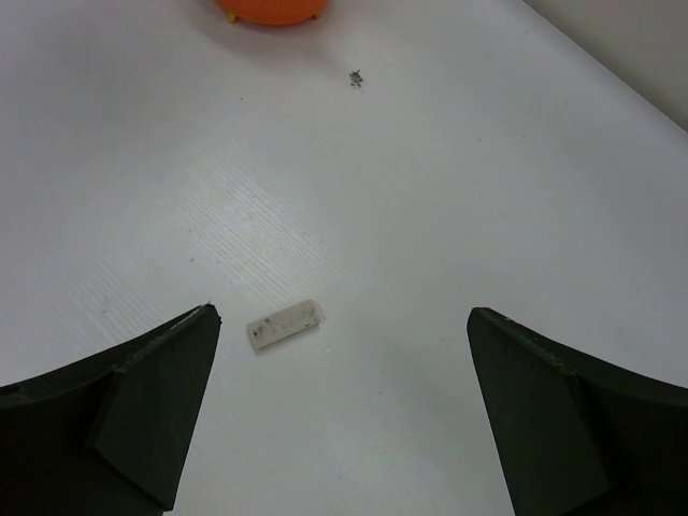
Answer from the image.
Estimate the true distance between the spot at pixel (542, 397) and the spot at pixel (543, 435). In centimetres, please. 0.8 cm
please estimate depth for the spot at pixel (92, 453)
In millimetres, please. 78 mm
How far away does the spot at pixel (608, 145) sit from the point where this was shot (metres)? 0.461 m
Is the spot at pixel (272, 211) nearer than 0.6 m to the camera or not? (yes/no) yes
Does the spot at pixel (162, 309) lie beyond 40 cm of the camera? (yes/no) no
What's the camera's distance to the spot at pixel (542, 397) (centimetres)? 9.2 cm
